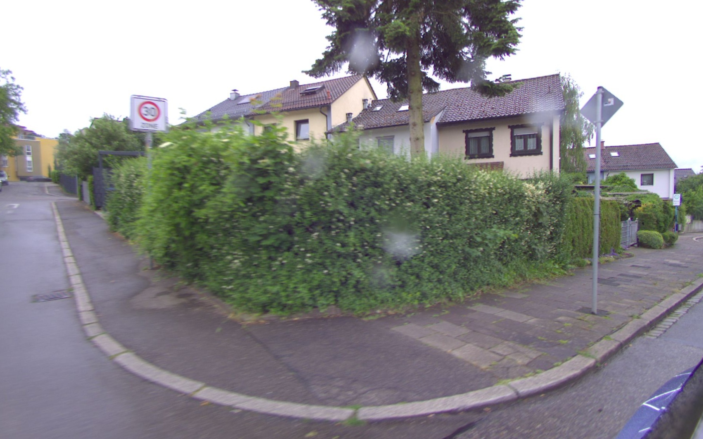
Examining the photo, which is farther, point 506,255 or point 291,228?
point 506,255

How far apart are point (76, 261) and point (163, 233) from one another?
4.25 m

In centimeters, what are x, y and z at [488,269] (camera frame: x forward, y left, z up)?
(708, -251, -88)

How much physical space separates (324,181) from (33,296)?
4.96 meters

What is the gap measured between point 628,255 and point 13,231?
1997 cm

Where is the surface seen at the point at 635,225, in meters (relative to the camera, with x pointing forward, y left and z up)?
(16.44, -11.99, -0.26)

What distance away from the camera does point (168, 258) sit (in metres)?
6.51

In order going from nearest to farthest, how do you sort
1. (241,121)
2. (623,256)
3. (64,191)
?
(241,121) < (623,256) < (64,191)

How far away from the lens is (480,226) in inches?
275

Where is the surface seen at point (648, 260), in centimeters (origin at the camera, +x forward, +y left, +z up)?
(1147, -874, -117)

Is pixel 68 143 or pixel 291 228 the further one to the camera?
pixel 68 143

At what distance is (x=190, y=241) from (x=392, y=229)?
3.08 m

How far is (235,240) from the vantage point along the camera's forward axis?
16.9 ft

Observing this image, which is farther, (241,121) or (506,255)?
(506,255)

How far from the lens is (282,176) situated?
503cm

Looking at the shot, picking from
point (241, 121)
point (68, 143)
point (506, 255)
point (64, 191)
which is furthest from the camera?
point (64, 191)

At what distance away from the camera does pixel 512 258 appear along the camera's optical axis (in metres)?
7.65

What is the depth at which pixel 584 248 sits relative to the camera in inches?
416

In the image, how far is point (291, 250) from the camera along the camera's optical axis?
4.89m

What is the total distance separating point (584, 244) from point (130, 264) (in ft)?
36.3

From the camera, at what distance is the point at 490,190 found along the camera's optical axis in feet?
22.8

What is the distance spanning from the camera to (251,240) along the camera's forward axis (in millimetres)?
4966

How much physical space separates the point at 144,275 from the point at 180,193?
2460mm
